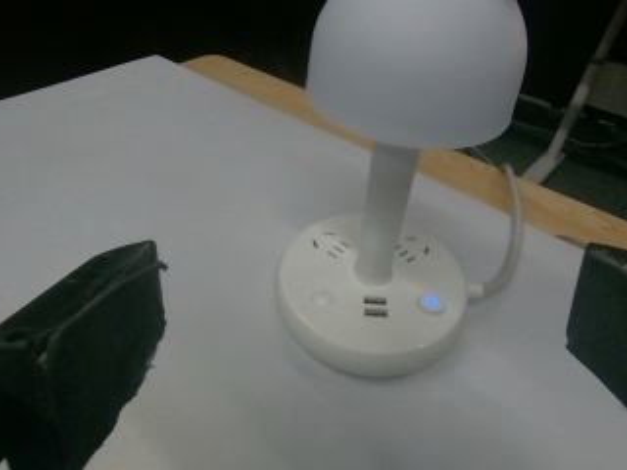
**Question:** Less than 60 cm between the lens and the base button seen at (x=434, y=302)? (Use "n/a" if it's out of view.)
**Answer:** yes

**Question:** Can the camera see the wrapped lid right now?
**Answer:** no

**Question:** Give a pixel on a lamp, and its distance along the optical axis in cm. (Use "n/a" if it's out of view.)
**Answer:** (x=373, y=294), 25.1 cm

